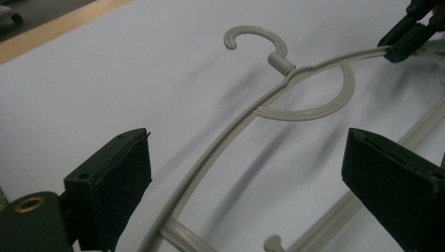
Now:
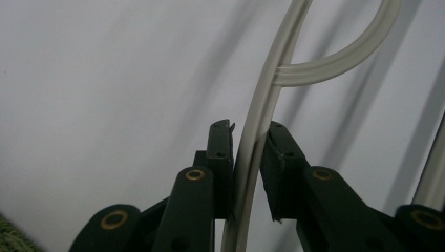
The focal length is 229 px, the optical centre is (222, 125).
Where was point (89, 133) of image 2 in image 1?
hidden
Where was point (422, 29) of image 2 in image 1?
hidden
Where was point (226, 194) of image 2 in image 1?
on the gripper
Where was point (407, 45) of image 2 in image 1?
hidden
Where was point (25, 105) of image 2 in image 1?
[85, 146]
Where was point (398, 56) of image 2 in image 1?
hidden
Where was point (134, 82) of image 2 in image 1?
[178, 149]
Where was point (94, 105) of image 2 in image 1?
hidden
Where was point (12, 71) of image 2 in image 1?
[83, 118]
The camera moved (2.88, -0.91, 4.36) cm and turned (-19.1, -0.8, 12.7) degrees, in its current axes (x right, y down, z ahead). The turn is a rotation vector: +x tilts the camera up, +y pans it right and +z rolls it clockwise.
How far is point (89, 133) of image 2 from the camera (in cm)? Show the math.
In image 1: hidden, so can't triangulate
Depth by eye ~ 18.1 cm
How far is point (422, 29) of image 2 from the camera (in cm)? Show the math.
In image 1: hidden, so can't triangulate
Depth by eye ~ 17.1 cm
